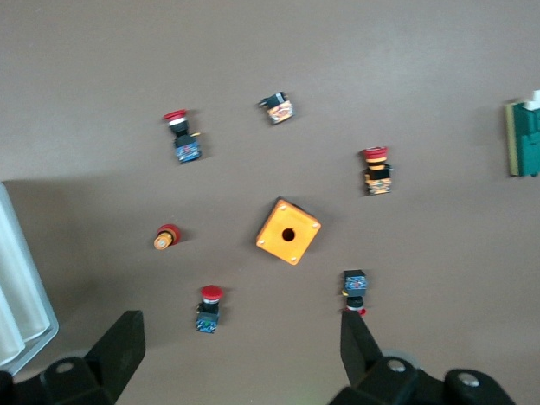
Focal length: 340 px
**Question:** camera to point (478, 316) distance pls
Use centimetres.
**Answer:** 62

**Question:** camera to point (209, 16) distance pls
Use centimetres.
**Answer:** 51

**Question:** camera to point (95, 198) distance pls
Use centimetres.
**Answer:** 56

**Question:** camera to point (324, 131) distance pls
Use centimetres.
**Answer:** 55

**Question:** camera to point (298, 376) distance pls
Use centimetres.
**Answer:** 64

